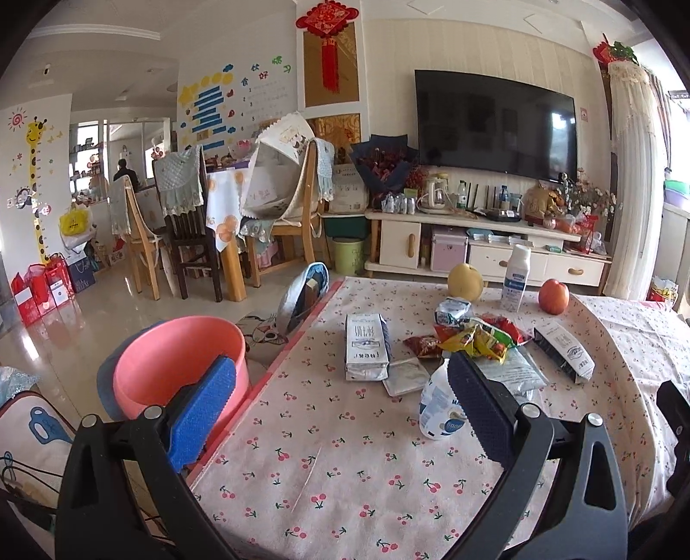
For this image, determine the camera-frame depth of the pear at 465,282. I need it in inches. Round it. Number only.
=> 19
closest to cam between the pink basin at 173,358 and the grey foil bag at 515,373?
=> grey foil bag
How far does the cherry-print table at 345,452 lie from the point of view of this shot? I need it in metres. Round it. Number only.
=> 0.23
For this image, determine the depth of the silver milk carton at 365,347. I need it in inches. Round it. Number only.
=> 14
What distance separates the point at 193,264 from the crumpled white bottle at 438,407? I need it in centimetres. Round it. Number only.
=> 167
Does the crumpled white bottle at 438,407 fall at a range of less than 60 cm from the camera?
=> Yes
